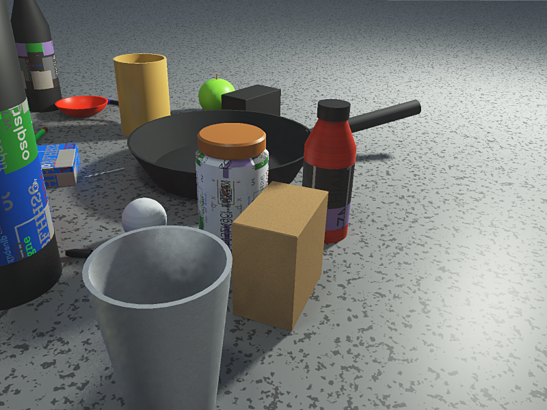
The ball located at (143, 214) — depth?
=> Around 45.5 centimetres
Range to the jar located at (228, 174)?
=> Around 42.5 centimetres
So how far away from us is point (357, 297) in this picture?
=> Around 41.0 centimetres
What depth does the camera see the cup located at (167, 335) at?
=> Around 23.9 centimetres
